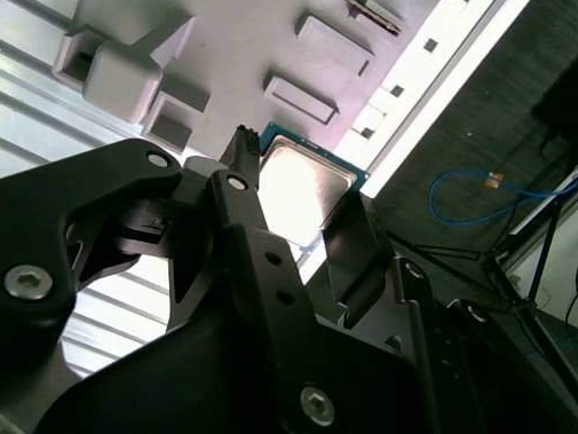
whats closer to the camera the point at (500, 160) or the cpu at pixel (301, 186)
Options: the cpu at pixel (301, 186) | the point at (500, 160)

the cpu at pixel (301, 186)

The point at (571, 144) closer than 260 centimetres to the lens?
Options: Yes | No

Yes

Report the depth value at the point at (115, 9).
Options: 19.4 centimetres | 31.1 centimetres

31.1 centimetres

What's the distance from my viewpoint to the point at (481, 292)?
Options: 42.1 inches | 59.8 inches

59.8 inches

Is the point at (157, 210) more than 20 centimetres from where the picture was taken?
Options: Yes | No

No

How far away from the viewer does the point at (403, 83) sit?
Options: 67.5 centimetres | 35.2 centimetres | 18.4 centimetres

35.2 centimetres

